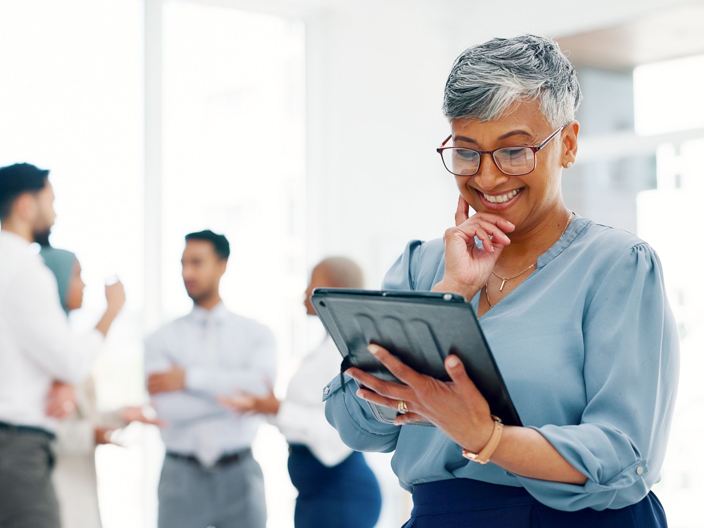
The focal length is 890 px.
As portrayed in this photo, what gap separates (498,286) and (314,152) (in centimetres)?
483

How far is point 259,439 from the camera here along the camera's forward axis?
5.71 meters

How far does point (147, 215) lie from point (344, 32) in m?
1.91

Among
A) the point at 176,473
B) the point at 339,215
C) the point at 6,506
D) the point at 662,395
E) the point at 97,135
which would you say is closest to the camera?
the point at 662,395

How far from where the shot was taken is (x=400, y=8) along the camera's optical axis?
622 centimetres

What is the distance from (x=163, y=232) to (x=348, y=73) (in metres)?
1.71

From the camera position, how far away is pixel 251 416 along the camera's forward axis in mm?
3726

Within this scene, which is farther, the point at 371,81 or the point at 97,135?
the point at 371,81

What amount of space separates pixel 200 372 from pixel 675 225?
3089 mm

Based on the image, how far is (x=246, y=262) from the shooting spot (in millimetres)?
5798

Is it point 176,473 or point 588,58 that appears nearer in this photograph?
point 176,473

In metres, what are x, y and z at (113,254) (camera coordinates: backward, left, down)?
(-5.19, 1.39, -0.05)

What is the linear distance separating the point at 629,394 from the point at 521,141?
0.38 meters

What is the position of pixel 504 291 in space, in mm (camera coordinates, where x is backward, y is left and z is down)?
(-1357, -231, 42)

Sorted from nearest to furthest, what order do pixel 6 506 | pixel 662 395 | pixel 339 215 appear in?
pixel 662 395
pixel 6 506
pixel 339 215

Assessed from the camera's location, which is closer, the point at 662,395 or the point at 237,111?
the point at 662,395

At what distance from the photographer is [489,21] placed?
20.7ft

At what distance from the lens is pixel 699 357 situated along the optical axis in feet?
17.1

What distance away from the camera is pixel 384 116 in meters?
6.16

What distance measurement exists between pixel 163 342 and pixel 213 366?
0.26m

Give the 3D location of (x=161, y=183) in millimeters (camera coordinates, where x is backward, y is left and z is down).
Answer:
(-5394, 1155, -490)

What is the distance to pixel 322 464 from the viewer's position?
350 cm

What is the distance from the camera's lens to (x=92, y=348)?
10.9 feet
